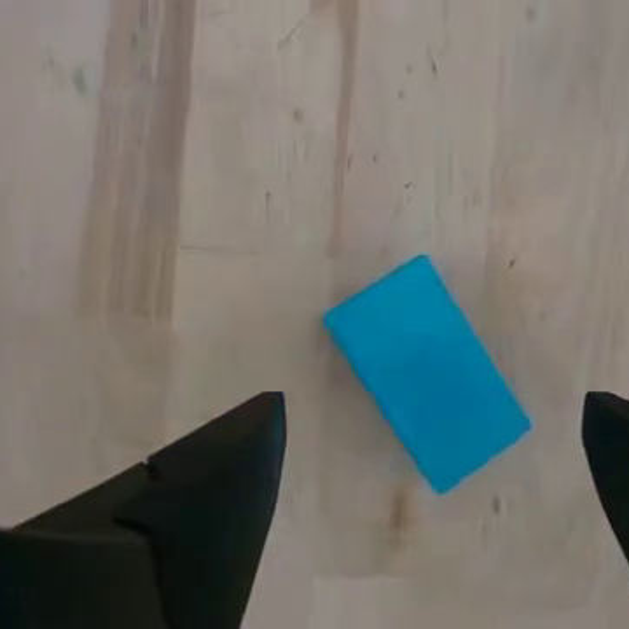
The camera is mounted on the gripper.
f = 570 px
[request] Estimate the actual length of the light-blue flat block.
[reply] Around 6.2 centimeters
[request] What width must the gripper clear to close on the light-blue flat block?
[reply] Around 3.5 centimeters
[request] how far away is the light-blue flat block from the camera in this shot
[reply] Around 16.2 centimeters
